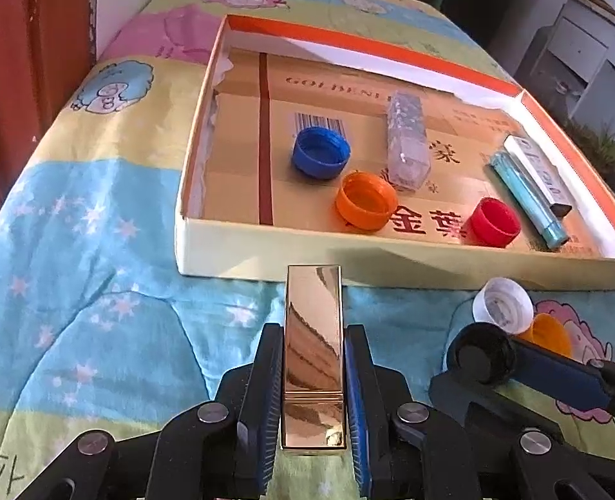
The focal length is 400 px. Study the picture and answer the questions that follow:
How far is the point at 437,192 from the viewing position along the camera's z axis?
0.231 meters

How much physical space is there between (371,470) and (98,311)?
116 millimetres

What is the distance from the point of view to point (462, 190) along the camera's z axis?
0.787 feet

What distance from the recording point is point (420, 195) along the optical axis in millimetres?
225

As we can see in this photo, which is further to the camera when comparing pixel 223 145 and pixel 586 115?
pixel 586 115

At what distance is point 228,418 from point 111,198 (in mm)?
131

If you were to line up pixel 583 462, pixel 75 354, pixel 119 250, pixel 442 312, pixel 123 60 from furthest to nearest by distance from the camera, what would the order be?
1. pixel 123 60
2. pixel 442 312
3. pixel 119 250
4. pixel 75 354
5. pixel 583 462

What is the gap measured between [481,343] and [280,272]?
89 millimetres

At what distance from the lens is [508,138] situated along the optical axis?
29.0 centimetres

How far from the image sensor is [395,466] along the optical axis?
0.229 feet

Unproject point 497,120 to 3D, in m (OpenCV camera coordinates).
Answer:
(0.182, -0.123, 0.335)

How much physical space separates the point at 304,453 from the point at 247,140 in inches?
6.65

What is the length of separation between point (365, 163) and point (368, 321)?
0.343 feet

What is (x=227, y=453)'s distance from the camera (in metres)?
0.074

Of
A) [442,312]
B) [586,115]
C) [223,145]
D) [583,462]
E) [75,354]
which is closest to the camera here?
[583,462]

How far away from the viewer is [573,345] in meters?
0.179

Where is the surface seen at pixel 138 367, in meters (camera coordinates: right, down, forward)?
(-0.059, 0.042, 0.127)

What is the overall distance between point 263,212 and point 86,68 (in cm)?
19.8

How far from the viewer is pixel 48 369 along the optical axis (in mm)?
116

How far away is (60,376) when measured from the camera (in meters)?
0.116

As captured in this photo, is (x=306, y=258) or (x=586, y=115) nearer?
(x=306, y=258)

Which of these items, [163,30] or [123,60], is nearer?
[123,60]

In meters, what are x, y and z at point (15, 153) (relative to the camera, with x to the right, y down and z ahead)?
(-0.206, -0.065, 0.218)
